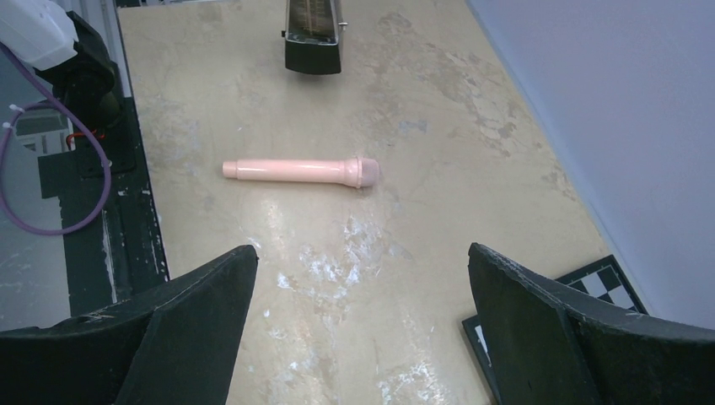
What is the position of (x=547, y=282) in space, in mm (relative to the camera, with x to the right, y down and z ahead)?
(52, 21, 102)

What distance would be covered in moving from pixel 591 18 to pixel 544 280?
70.7 centimetres

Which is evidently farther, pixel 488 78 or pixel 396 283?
pixel 488 78

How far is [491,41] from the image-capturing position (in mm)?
800

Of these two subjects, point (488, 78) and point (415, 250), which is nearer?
point (415, 250)

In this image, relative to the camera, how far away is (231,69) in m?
0.63

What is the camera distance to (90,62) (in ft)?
1.41

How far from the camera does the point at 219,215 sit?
1.749 feet

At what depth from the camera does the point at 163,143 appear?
0.56m

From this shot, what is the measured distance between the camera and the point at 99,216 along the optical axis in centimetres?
49.2

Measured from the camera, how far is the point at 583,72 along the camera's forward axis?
2.152 feet

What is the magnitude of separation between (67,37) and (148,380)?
0.49 m

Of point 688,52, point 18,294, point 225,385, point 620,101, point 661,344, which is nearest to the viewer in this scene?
point 661,344

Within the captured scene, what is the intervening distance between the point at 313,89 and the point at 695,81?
0.58 meters

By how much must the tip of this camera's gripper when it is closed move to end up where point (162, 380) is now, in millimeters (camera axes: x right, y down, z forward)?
(-42, 12, -69)

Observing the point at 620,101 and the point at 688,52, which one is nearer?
the point at 688,52

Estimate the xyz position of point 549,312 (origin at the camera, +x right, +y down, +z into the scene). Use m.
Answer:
(0.043, 0.024, 0.084)

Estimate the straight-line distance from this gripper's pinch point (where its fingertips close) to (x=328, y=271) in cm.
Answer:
39.6

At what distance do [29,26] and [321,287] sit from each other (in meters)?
0.44

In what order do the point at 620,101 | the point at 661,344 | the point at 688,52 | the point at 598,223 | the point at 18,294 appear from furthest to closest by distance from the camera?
1. the point at 598,223
2. the point at 620,101
3. the point at 688,52
4. the point at 18,294
5. the point at 661,344

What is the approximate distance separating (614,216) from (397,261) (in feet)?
1.38

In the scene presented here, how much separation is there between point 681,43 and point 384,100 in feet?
1.47

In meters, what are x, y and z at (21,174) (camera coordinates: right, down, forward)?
(-0.466, -0.045, 0.491)

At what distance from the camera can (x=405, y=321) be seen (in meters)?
0.53

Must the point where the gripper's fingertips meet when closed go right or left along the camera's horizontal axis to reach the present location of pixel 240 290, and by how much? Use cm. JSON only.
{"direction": "left", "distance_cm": 4.1}

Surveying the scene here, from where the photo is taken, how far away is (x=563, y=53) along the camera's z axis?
67.9 centimetres

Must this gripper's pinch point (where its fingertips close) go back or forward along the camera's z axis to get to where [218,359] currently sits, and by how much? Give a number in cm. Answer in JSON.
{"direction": "back", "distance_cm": 3.9}
